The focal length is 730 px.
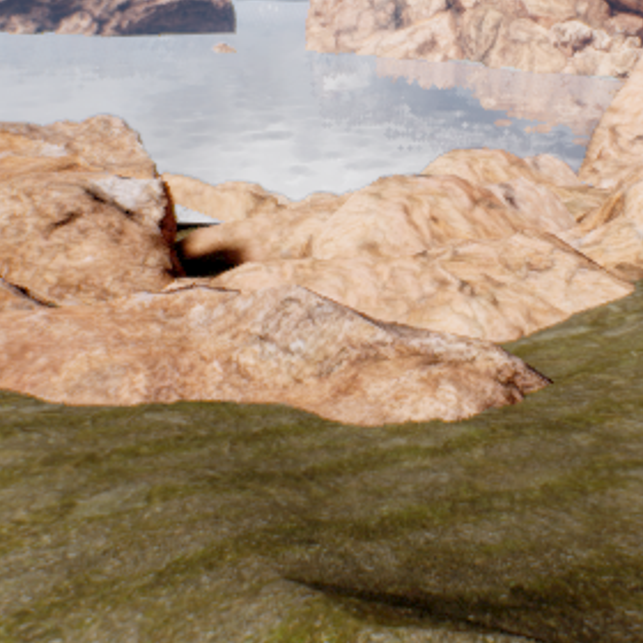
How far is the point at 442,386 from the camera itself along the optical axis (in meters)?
18.4

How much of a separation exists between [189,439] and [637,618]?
10.8 m

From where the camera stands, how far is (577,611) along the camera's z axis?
7.88 metres

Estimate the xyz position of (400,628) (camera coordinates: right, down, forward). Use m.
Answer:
(0.71, 2.44, 6.63)

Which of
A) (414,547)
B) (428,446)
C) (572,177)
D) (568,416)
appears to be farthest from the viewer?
(572,177)

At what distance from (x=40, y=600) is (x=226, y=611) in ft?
10.9

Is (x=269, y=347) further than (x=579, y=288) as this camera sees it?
No

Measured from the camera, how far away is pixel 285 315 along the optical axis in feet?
71.0

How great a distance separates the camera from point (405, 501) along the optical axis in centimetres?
1232

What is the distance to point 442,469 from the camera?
14.0m

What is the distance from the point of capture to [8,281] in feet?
119

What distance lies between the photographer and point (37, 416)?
765 inches

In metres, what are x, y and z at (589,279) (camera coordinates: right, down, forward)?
(10.53, -1.66, 27.98)

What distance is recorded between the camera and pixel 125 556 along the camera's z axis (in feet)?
36.1

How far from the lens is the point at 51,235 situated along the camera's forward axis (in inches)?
1512

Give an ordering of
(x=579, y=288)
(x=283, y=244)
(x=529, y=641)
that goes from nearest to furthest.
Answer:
(x=529, y=641) → (x=579, y=288) → (x=283, y=244)

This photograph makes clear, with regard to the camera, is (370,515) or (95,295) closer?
(370,515)

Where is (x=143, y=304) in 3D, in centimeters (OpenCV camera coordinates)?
(-553, -76, 2485)

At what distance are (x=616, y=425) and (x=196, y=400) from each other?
1039cm

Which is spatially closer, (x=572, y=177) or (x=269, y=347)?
(x=269, y=347)

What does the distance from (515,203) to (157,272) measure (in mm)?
19449

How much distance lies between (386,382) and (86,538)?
888 cm

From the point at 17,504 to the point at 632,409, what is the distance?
41.8 ft
